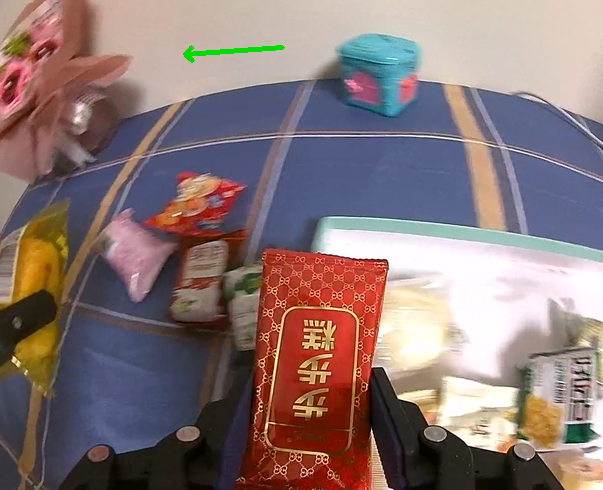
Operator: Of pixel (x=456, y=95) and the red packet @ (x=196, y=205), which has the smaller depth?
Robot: red packet @ (x=196, y=205)
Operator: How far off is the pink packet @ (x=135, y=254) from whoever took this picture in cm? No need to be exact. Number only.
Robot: 25
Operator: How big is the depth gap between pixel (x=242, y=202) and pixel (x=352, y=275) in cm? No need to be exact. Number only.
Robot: 16
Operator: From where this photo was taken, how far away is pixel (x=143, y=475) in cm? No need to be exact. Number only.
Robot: 6
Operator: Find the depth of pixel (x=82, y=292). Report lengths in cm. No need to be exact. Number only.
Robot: 28
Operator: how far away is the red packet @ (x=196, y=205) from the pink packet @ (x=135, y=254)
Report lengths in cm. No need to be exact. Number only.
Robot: 7
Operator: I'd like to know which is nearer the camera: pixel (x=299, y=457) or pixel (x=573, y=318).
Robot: pixel (x=299, y=457)
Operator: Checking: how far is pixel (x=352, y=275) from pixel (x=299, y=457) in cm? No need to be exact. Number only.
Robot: 8
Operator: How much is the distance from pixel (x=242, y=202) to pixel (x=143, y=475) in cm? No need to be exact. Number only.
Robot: 25
